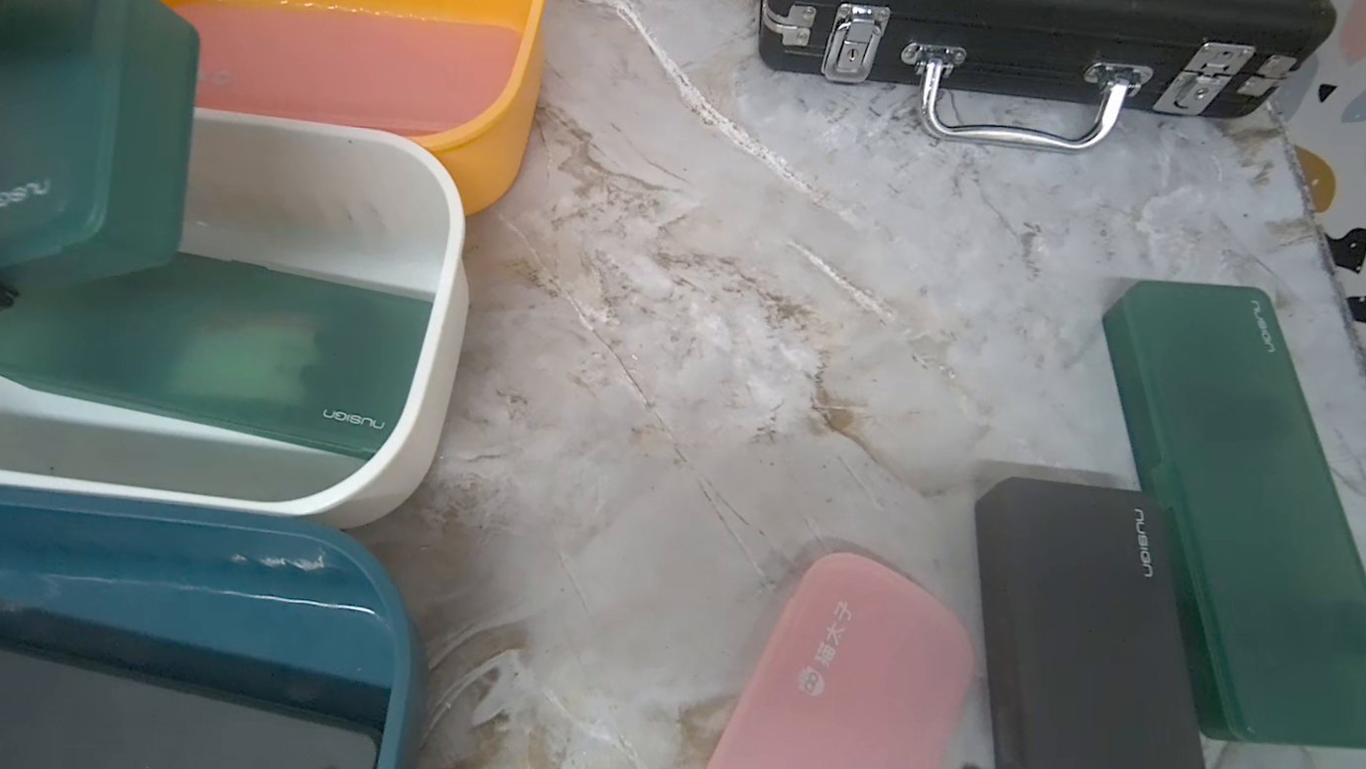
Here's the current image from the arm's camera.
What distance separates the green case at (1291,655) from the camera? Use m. 0.268 metres
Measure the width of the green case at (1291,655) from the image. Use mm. 77 millimetres
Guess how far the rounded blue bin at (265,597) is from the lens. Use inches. 11.0 inches
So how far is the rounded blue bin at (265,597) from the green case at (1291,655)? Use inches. 16.5 inches
